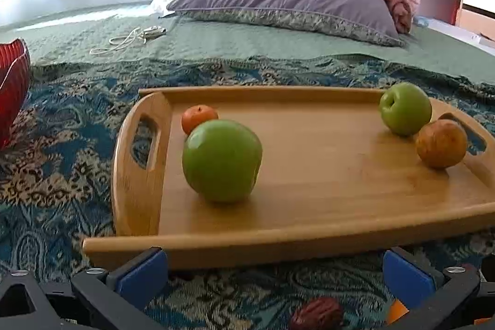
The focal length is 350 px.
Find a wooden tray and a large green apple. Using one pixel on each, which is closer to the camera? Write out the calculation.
Wooden tray: at (326, 170), depth: about 29.6 cm
Large green apple: at (222, 161), depth: about 22.1 cm
Compare the depths: 22.1 < 29.6
Closer: large green apple
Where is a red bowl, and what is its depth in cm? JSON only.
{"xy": [7, 77], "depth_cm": 25.4}
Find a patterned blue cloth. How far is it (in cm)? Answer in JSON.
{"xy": [23, 207], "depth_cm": 22.5}
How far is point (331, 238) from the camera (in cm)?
20.4
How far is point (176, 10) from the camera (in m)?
0.92
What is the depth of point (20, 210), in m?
0.22
